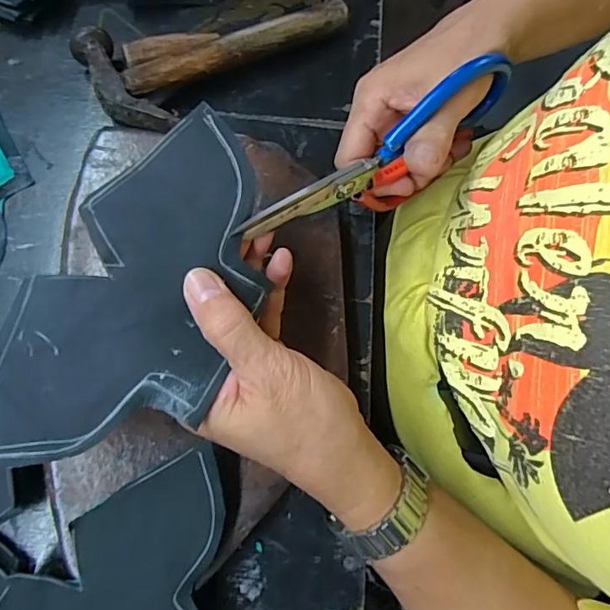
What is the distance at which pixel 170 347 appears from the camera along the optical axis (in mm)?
218

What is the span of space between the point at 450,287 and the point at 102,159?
232 mm

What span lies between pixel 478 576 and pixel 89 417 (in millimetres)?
195

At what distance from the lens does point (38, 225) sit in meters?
0.32

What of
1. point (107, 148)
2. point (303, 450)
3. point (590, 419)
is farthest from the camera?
point (107, 148)

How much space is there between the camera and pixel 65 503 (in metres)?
0.27

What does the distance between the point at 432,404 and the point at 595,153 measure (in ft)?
0.58

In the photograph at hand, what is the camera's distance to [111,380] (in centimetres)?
21.1

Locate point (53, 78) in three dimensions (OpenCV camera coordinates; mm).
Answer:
(-186, -166, 343)

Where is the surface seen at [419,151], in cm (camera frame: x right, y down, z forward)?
(5.4, -7.5, 24.4)

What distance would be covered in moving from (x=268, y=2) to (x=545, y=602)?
1.380 ft

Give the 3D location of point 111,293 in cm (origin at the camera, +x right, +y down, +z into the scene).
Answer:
(-8.7, -0.5, 21.4)

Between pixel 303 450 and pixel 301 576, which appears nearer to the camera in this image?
pixel 303 450

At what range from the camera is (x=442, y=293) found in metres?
0.28

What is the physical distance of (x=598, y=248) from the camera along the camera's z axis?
0.655 ft

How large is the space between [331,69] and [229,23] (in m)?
0.09

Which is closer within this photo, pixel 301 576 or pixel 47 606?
pixel 47 606

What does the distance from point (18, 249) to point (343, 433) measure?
9.64 inches

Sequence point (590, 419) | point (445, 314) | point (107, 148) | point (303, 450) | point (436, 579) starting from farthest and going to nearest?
1. point (107, 148)
2. point (445, 314)
3. point (436, 579)
4. point (303, 450)
5. point (590, 419)

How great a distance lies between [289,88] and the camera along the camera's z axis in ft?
1.17

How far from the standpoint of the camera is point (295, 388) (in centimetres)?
21.3

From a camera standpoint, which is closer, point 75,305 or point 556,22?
point 75,305

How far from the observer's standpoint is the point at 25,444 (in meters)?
0.20
